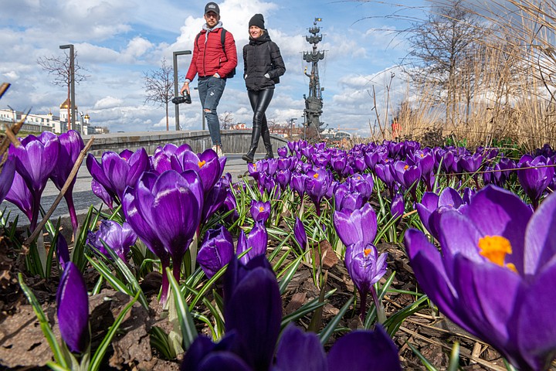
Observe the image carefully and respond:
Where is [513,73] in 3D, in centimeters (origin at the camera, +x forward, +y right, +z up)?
(513, 293, 139)

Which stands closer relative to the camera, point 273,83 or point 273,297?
point 273,297

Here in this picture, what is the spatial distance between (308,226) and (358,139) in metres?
9.05

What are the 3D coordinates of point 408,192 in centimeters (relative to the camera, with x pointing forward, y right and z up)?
(255, 81, -4)

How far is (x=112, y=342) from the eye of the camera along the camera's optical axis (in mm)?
863

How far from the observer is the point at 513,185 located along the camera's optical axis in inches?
120

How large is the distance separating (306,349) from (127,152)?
131cm

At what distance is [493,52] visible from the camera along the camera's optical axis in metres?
5.65

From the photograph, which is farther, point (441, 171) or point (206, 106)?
point (206, 106)

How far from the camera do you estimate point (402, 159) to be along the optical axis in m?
3.90

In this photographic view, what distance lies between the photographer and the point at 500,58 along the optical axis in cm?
556

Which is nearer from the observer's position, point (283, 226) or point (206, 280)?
point (206, 280)

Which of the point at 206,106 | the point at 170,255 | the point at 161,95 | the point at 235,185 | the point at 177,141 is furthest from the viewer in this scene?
the point at 161,95

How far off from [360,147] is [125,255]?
4.42m

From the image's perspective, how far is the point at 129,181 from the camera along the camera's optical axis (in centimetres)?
136

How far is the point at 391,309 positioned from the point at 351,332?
4.00 feet

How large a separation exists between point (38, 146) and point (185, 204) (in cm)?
61

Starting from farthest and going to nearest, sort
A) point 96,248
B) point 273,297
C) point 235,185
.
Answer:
point 235,185 > point 96,248 > point 273,297

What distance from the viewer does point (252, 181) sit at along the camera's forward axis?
179 inches

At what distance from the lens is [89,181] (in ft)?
13.5

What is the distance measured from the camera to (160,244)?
3.10 feet

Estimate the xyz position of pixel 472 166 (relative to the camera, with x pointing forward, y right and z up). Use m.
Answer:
(2.68, 1.26, 0.12)

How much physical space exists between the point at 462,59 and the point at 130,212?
28.2 ft
